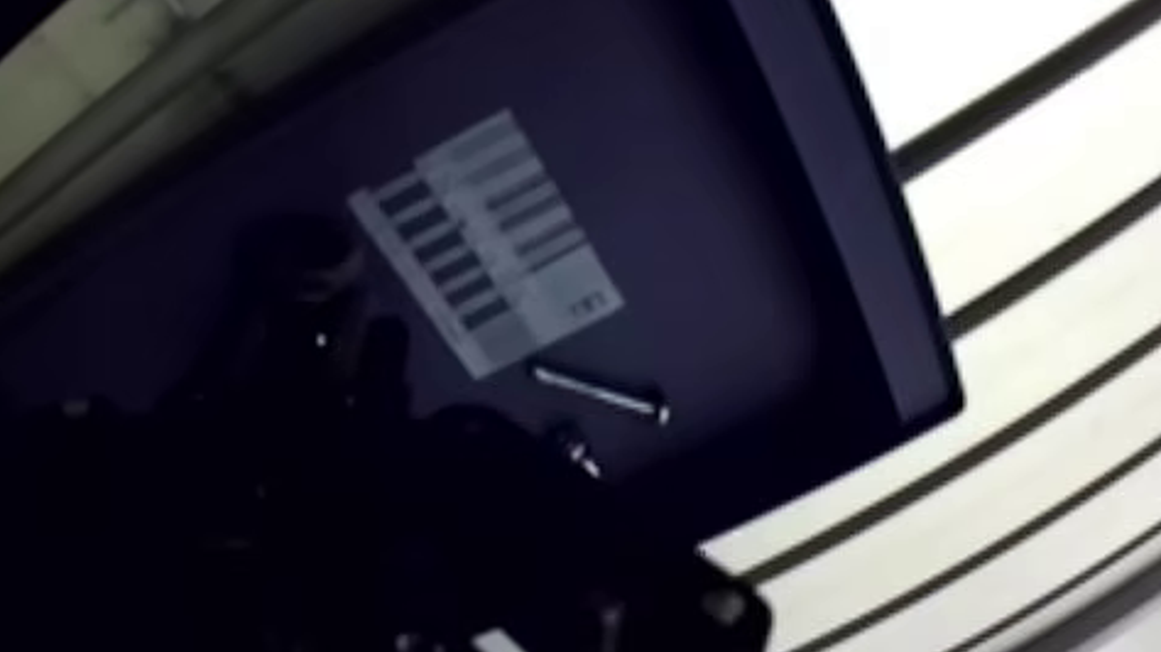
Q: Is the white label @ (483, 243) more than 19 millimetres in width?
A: Yes.
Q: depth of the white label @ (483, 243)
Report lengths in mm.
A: Close to 184 millimetres.
